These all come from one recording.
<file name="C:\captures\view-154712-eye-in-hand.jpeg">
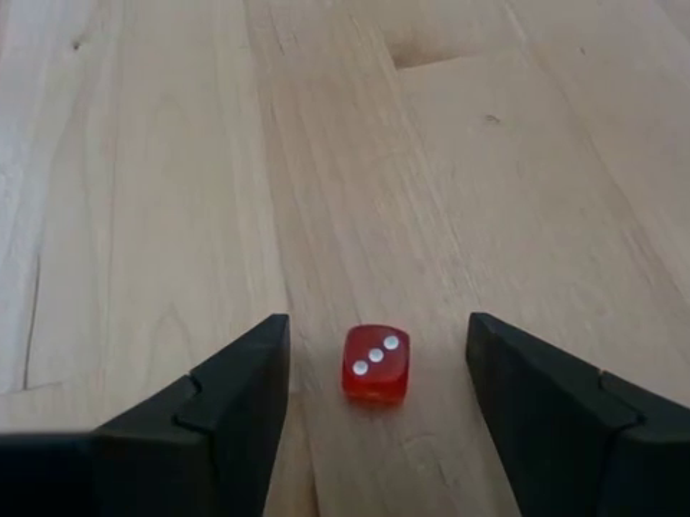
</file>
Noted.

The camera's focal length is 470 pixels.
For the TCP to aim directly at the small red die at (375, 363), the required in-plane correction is 0.3 cm left and 0.1 cm down.
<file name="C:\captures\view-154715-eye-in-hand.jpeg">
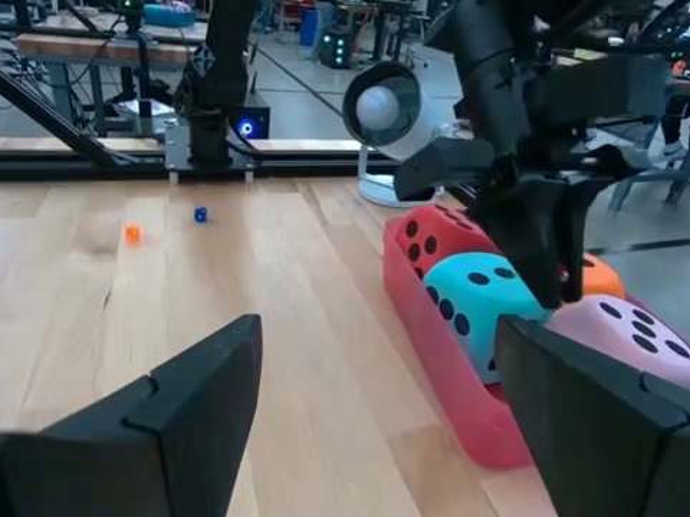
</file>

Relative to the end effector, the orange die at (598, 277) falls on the right.
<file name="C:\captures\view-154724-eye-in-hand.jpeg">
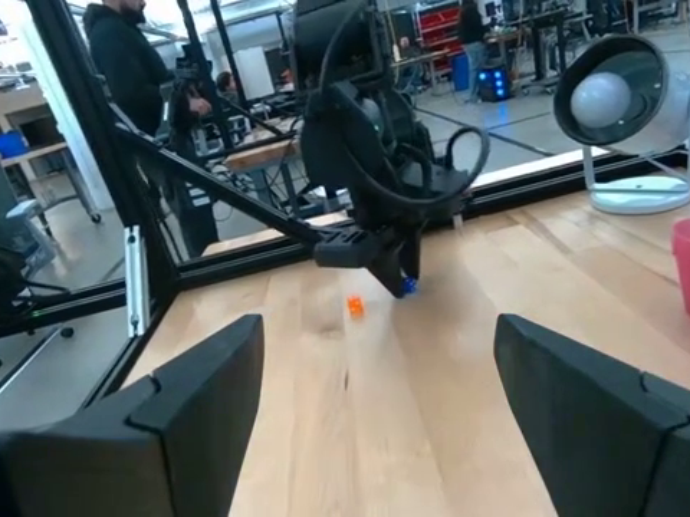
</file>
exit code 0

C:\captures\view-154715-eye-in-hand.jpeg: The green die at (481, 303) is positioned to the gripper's right.
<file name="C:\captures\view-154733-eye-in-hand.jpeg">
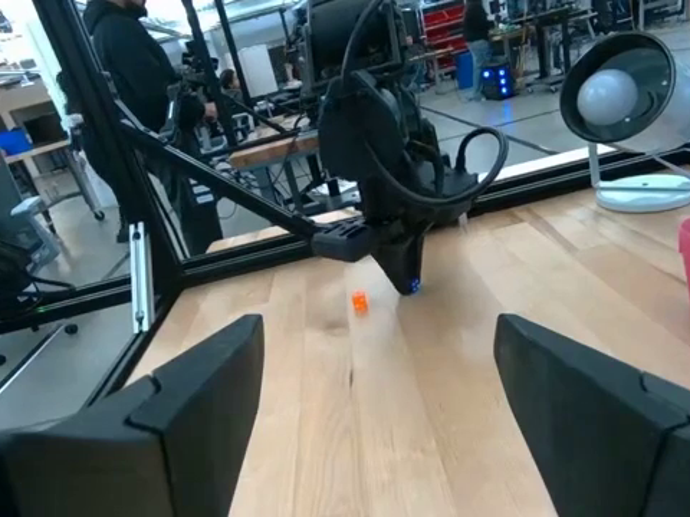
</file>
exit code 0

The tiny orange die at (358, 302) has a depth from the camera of 48.3 cm.
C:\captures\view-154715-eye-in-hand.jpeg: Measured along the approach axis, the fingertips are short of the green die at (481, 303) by 21.1 cm.
